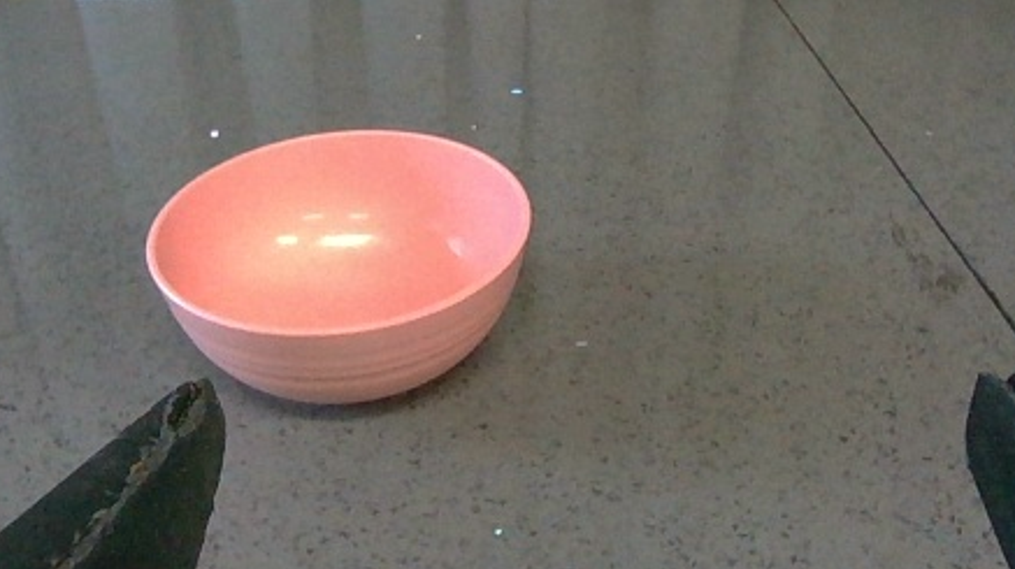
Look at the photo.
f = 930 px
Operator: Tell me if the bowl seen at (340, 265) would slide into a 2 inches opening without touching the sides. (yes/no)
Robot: no
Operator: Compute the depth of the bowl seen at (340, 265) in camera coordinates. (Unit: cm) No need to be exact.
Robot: approx. 39 centimeters
